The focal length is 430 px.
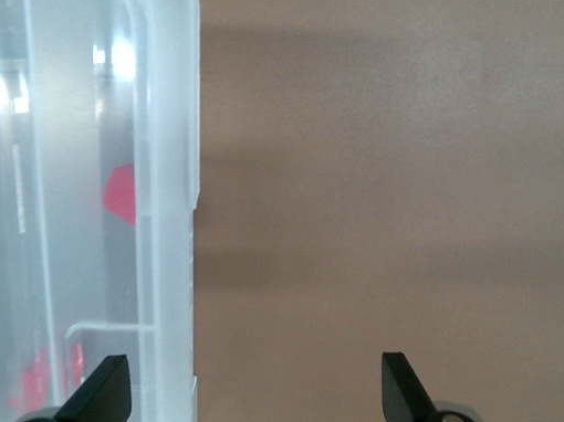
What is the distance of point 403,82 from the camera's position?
0.31m

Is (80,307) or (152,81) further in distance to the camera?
(80,307)

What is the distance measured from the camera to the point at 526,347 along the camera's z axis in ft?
1.16

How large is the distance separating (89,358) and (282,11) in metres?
0.30

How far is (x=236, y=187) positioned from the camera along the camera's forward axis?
33.3 cm

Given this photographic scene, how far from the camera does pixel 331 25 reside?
308 mm

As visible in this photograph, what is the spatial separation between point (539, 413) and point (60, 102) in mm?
455

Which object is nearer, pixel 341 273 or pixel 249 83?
pixel 249 83

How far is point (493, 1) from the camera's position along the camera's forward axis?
30.1 cm

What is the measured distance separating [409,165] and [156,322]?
0.732 ft

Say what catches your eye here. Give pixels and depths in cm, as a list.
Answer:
- box (166,215): 17.3 cm

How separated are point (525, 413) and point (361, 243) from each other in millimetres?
211

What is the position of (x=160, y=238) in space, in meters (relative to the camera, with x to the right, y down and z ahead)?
(-0.049, 0.011, 0.175)

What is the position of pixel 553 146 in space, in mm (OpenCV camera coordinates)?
(206, -49, 320)

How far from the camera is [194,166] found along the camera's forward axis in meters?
0.18

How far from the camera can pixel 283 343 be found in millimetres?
358

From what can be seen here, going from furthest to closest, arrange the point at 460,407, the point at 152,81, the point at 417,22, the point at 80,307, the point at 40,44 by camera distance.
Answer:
the point at 460,407 → the point at 80,307 → the point at 417,22 → the point at 40,44 → the point at 152,81

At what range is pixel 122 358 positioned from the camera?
0.15 m
